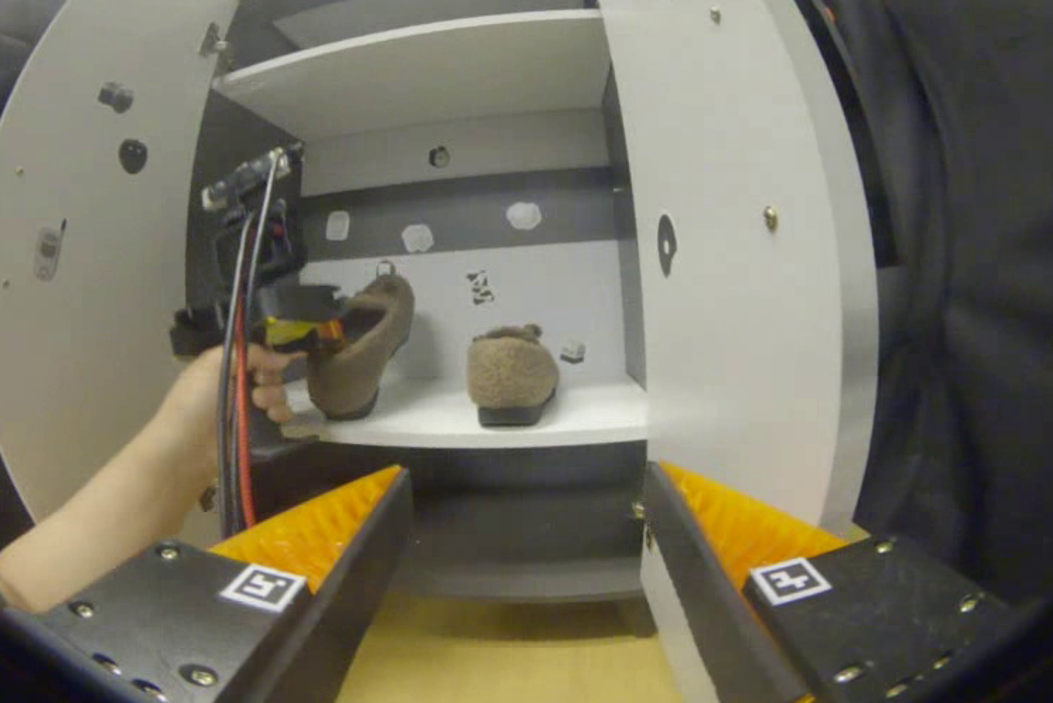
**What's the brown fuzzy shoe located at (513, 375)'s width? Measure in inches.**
3.2 inches.

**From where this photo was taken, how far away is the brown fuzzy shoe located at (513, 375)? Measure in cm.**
38.4 centimetres.

